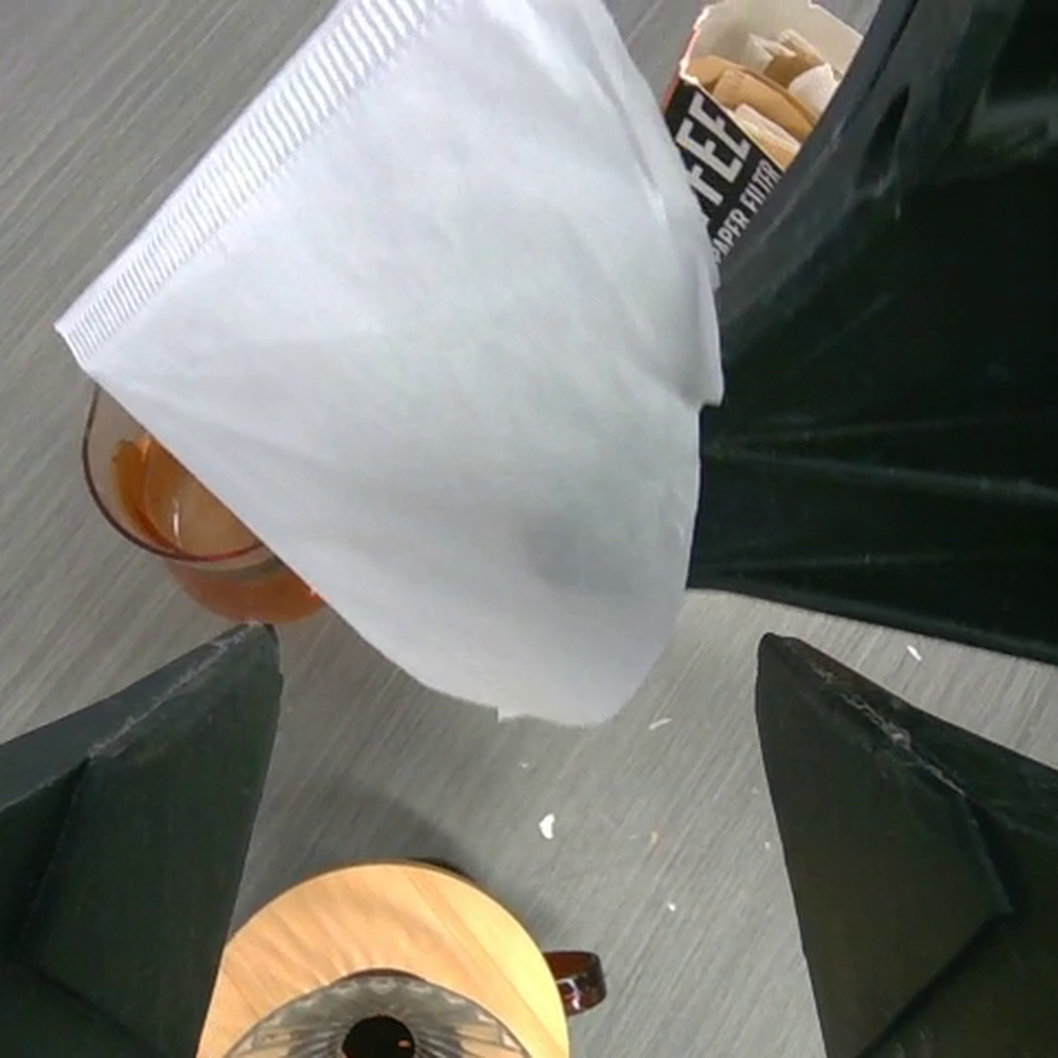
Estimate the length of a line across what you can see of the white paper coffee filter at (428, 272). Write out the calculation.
Real size ~ 6.8 cm
Opposite edges: (247, 111), (693, 508)
Size in the image = sqrt((693 - 247)**2 + (508 - 111)**2) = 597 px
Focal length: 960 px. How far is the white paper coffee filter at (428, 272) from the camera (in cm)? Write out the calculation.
Depth = focal length * real size / size in the image = 960 * 6.8 / 597 = 10.9 cm
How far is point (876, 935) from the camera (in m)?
0.098
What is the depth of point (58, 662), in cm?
39.4
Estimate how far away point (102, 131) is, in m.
0.436
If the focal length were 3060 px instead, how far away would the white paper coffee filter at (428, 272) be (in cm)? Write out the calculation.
Depth = focal length * real size / size in the image = 3060 * 6.8 / 597 = 34.9 cm
